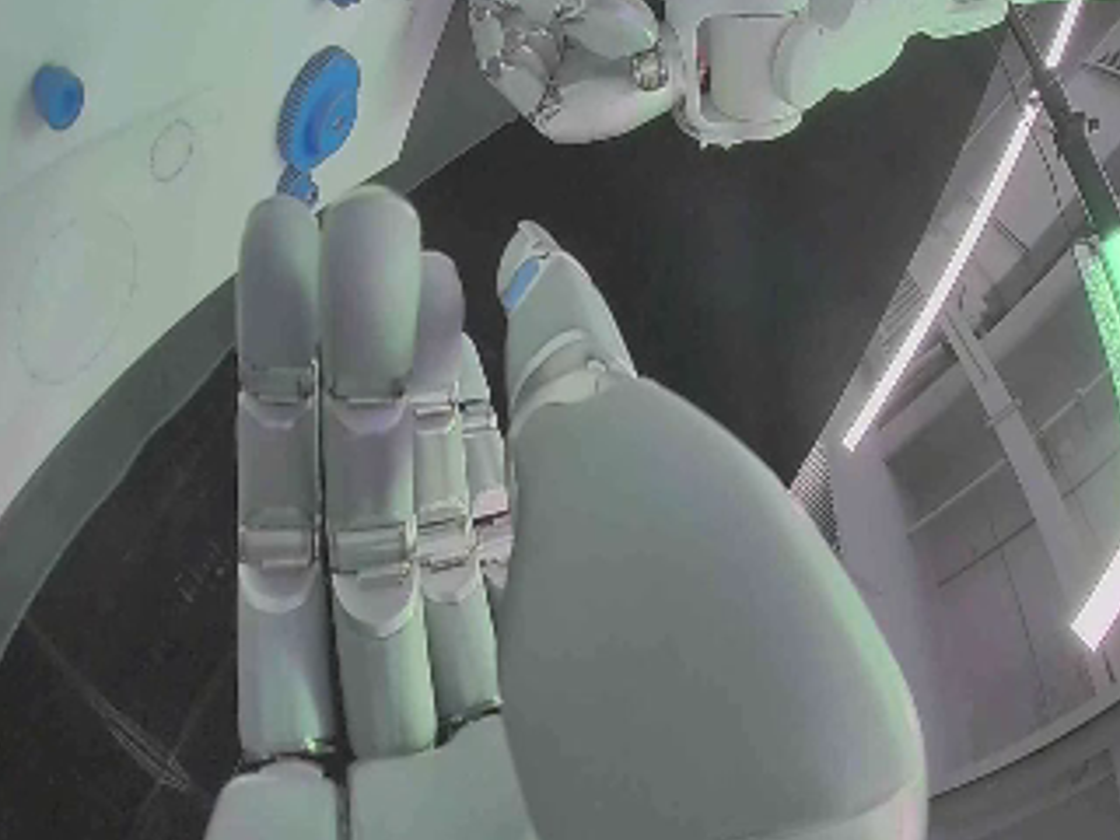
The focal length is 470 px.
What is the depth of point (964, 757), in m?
1.727
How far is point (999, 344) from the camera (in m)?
2.184
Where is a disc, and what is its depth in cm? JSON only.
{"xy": [320, 110], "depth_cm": 21.1}
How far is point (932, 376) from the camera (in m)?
2.553
